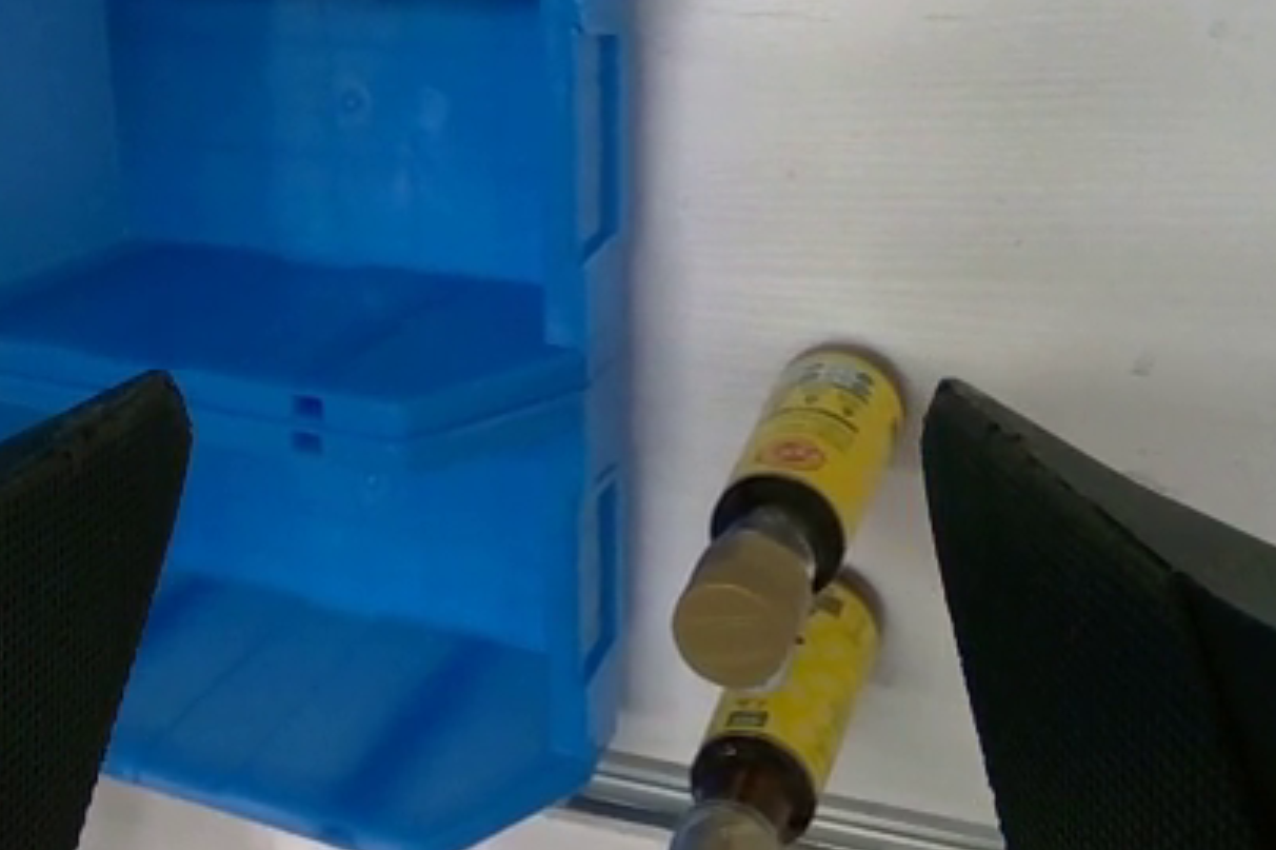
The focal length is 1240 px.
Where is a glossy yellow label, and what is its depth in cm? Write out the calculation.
Location: (832, 418)
Edge pixels: (769, 405), (889, 462)
Size in the image = sqrt((889 - 769)^2 + (462 - 405)^2) = 133 px
Actual size: about 3.8 cm
Distance = focal length * actual size / size in the image = 1240 * 3.8 / 133 = 35.4 cm
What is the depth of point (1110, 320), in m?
0.383
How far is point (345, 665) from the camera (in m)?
0.482
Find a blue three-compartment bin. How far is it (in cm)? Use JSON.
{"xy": [235, 67], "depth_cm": 46.9}
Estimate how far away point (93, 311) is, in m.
0.427
